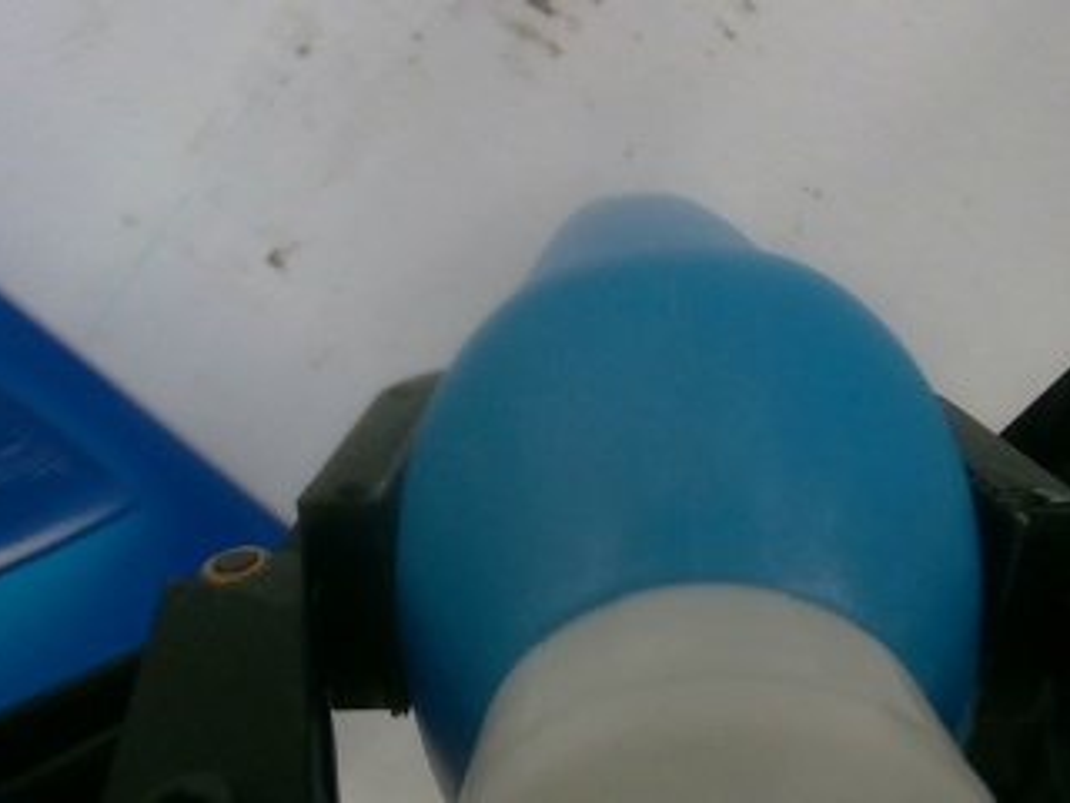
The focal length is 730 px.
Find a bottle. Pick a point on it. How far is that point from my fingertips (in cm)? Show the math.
Where the fingertips would meet: pixel (644, 450), depth ~ 11.4 cm
Bottle: pixel (687, 570), depth ~ 6.4 cm
Ahead = object depth - fingertip depth = 6.4 - 11.4 = -5.0 cm
Right of the fingertips ~ 0.0 cm
Down from the fingertips ~ 0.7 cm
Total distance = sqrt(ahead**2 + right**2 + down**2) = sqrt((-5.0)**2 + 0.0**2 + 0.7**2) = 5.0 cm
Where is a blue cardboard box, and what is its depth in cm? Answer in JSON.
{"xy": [48, 506], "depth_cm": 22.4}
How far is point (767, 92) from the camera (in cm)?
25.7
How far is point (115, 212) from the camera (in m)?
0.274
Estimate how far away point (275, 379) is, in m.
0.289
